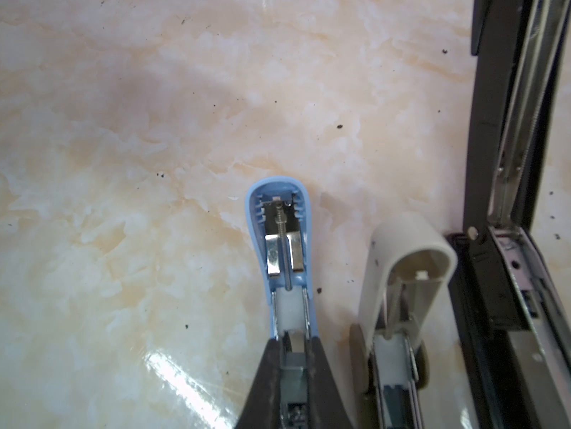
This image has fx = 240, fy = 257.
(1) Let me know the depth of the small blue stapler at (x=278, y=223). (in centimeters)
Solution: Approximately 11.1 centimeters.
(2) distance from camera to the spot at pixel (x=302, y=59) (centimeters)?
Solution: Approximately 19.9 centimeters.
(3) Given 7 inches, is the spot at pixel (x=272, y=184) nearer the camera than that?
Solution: Yes.
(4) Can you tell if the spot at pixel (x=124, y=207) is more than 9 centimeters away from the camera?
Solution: Yes.
